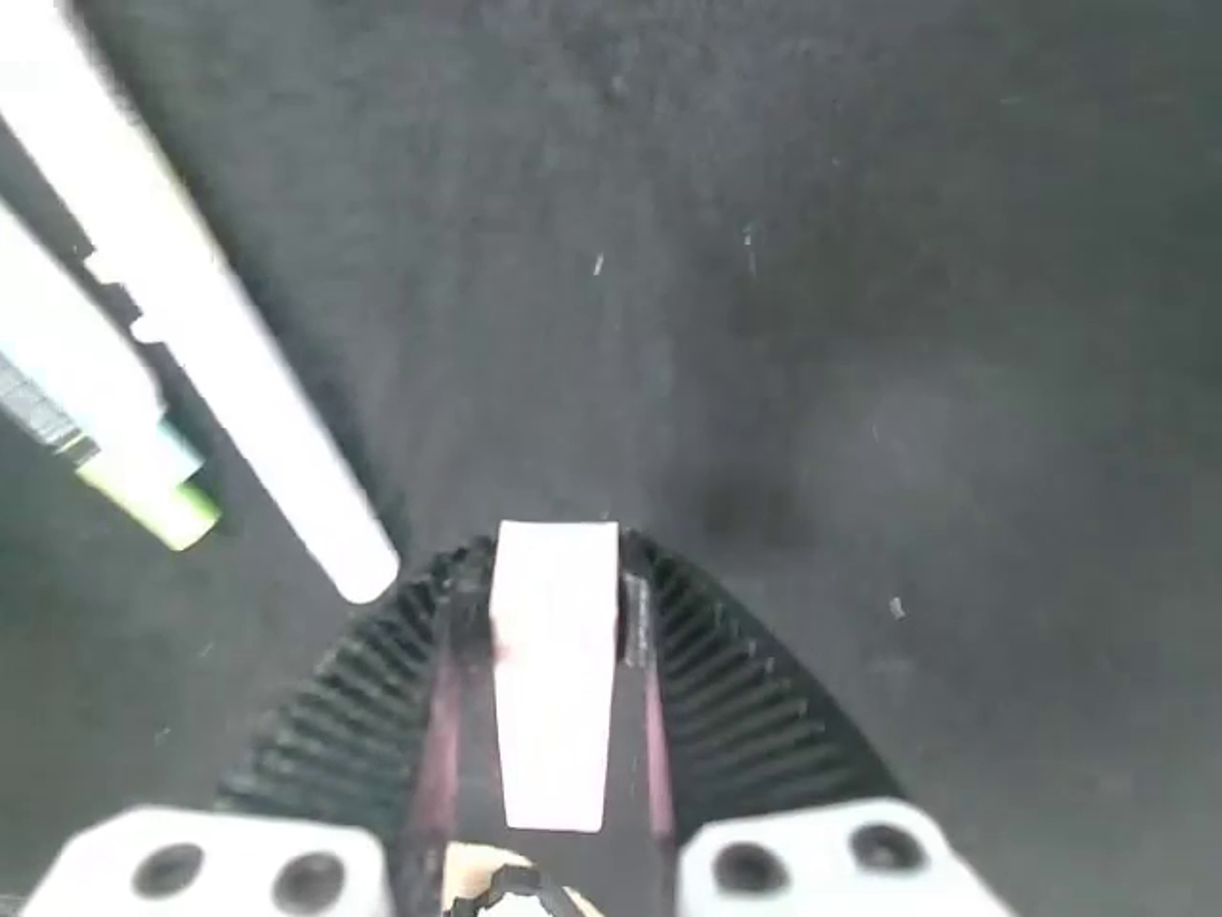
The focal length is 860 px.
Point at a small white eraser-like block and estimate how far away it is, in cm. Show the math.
Location: (554, 686)
Opposite edges: (495, 676), (612, 678)
Apparent span = √((612 − 495)² + (678 − 676)²) = 117 px
Real span ≈ 1.7 cm
Depth = focal length × real span ÷ apparent span = 860 × 1.7 ÷ 117 = 12.5 cm
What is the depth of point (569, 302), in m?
0.149
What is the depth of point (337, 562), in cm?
18.5
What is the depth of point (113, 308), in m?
0.159
